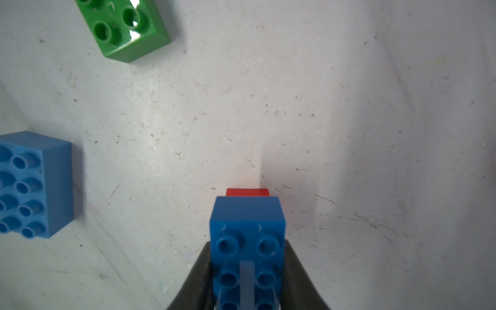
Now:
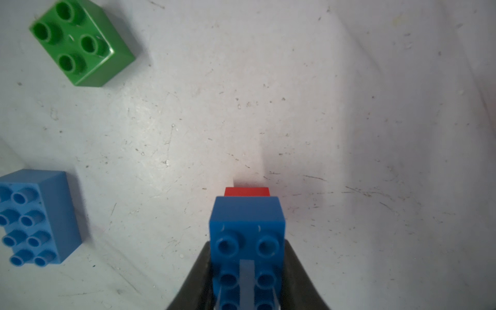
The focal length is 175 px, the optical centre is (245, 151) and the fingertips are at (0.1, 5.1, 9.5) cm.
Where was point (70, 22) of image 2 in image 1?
out of view
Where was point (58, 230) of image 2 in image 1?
[52, 202]
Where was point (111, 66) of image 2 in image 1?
[145, 44]
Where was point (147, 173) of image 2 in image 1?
[157, 162]
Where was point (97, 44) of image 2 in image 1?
[139, 19]
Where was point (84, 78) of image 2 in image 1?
[115, 50]
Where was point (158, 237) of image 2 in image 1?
[155, 228]
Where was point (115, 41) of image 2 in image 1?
[156, 20]
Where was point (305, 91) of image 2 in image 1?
[336, 112]
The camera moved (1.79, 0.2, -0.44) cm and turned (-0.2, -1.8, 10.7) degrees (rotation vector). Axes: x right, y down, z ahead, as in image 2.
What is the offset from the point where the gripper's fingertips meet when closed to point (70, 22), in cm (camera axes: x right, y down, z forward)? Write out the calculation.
In image 1: out of view, so can't triangulate
Depth ≈ 8.8 cm
Right of the camera ≈ -8.8 cm
Down from the camera ≈ -6.1 cm
Offset = (right, down, depth) − fingertips = (-8.8, -6.1, 8.8) − (0.1, 5.1, 9.5) = (-8.9, -11.2, -0.7) cm
Would the fingertips close on that exact spot? no
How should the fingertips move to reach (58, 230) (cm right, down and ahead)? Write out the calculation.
In image 1: (52, 202)
Lens distortion: small
Without the rotation = (52, 202) rotated by (0.2, 1.8, -10.7) degrees = (76, 233)
Shift in x = 76 − 58 = 18 px
Pixels from centre = 76 − 245 = -169 px
Depth = (focal length × move right − pixels from centre × move ahead) ÷ shift = (175 × 1.79 − (-169) × (-0.44)) ÷ 18 = (313.25 − 74.36) ÷ 18 = 238.89 ÷ 18 = 13.3 cm
Right of the camera ≈ -14.3 cm
Down from the camera ≈ 5.6 cm
Offset = (right, down, depth) − fingertips = (-14.3, 5.6, 13.3) − (0.1, 5.1, 9.5) = (-14.4, 0.5, 3.8) cm
Would the fingertips close on that exact spot? no
